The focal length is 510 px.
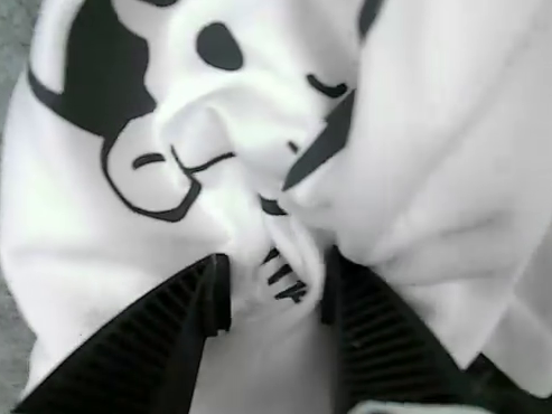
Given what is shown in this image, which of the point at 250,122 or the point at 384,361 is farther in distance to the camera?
the point at 250,122

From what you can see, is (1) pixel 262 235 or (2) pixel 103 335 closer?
(2) pixel 103 335

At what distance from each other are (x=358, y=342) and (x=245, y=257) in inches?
1.48

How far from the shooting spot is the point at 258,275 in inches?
4.94

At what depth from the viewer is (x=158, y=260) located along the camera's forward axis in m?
0.12

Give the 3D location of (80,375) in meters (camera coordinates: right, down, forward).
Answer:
(-0.034, 0.029, 0.089)

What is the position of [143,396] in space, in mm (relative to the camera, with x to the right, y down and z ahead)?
(-22, 32, 87)

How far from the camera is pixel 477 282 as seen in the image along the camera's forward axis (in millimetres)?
122

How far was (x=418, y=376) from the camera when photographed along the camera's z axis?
0.297 ft

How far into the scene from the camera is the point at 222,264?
0.12 metres

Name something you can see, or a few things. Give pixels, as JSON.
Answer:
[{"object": "white shirt", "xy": [440, 92]}]

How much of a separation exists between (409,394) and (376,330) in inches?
0.63

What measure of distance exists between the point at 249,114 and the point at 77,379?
0.07 metres

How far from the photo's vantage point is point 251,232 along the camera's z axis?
123mm

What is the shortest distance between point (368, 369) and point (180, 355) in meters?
0.04

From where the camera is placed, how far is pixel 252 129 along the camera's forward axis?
0.380 feet

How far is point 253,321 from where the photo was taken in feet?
0.42
